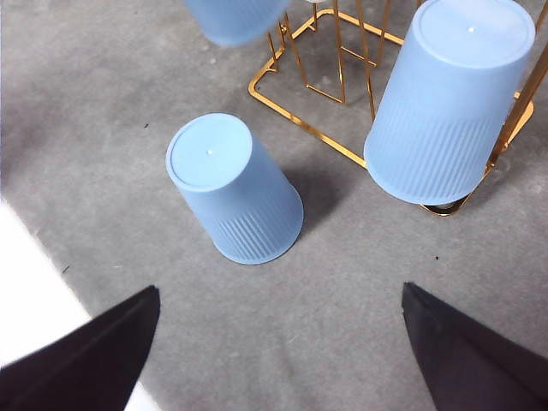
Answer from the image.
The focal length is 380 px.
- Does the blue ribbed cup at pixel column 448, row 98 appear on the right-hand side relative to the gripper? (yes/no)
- Yes
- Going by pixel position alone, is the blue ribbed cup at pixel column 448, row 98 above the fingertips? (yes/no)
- Yes
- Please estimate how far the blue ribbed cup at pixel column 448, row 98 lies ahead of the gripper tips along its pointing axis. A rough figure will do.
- 9 cm
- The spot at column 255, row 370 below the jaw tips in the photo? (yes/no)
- Yes
